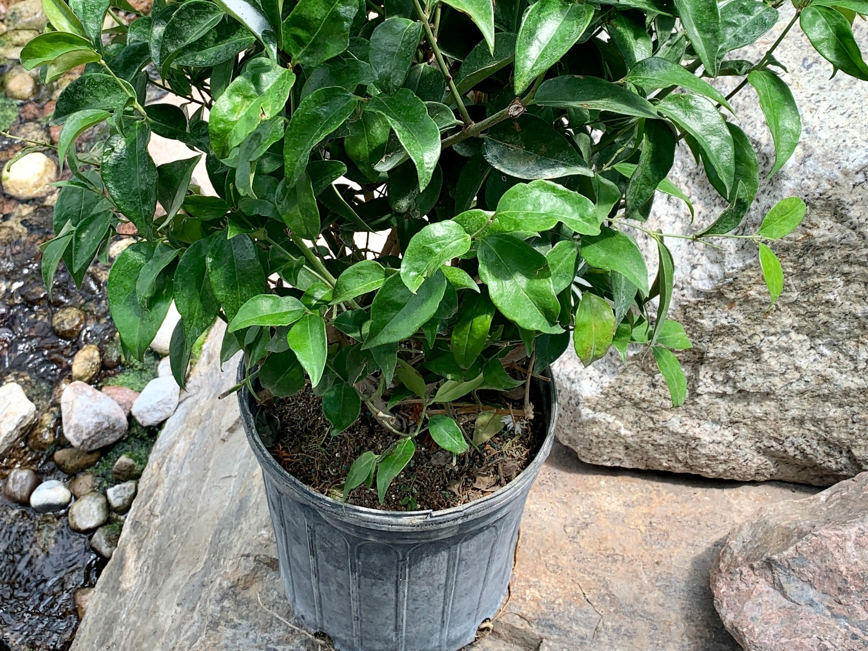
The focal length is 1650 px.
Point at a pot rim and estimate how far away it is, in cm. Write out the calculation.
Location: (398, 516)
Opposite edges: (258, 462), (531, 483)
Size in pixels = √((531 − 258)² + (483 − 462)²) = 274 px
Real size ≈ 17.3 cm
Depth = focal length × real size ÷ size in pixels = 1650 × 17.3 ÷ 274 = 104.2 cm
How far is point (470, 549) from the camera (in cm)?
109.1
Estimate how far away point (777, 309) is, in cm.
122.9
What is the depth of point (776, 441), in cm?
128.0
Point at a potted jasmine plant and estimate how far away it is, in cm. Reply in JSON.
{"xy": [421, 98], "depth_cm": 90.7}
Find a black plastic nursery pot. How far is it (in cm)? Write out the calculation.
Location: (394, 558)
Opposite edges: (280, 556), (511, 563)
Size in pixels = √((511 − 280)² + (563 − 556)²) = 231 px
Real size ≈ 15.4 cm
Depth = focal length × real size ÷ size in pixels = 1650 × 15.4 ÷ 231 = 110.0 cm
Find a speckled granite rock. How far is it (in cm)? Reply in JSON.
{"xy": [840, 265], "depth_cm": 120.4}
